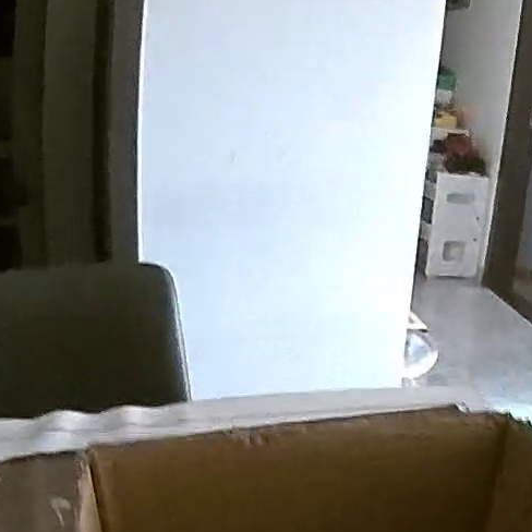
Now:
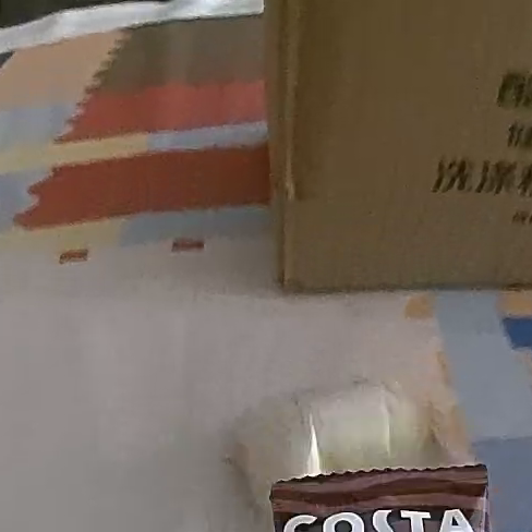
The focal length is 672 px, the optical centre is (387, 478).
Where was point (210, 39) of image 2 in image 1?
[72, 495]
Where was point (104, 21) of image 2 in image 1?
out of view
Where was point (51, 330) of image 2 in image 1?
out of view
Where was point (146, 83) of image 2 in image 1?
out of view
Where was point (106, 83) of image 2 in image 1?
out of view
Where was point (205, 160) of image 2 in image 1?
out of view
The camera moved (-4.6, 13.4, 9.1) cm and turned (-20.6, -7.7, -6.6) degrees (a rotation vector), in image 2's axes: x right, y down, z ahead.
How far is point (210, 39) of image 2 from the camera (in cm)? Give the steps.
Match in image 1: (72, 495)
Lens distortion: too large to triangulate
Depth by eye ≈ 41.6 cm
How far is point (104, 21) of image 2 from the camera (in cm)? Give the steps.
Match in image 1: out of view, so can't triangulate
Depth by eye ≈ 45.2 cm
